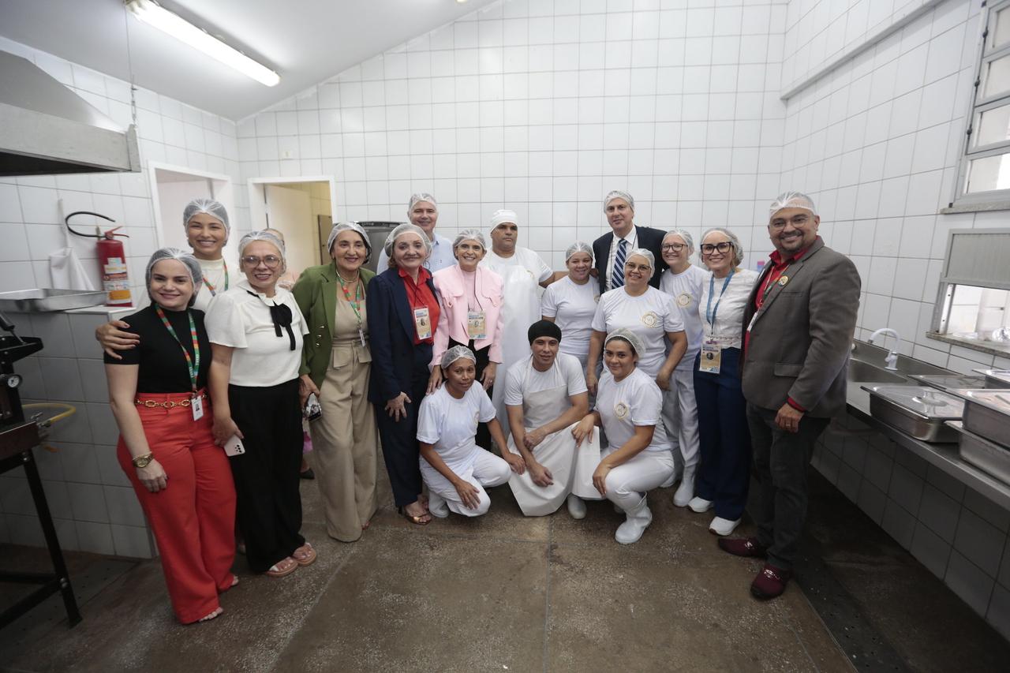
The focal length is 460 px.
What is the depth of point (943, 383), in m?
1.96
